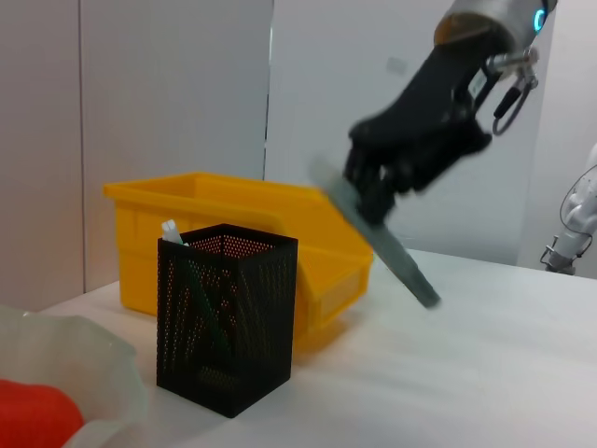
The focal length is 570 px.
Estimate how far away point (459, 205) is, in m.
0.822
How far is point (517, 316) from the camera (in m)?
0.590
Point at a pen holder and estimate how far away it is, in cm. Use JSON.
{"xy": [226, 320], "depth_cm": 36.4}
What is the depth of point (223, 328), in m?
0.366
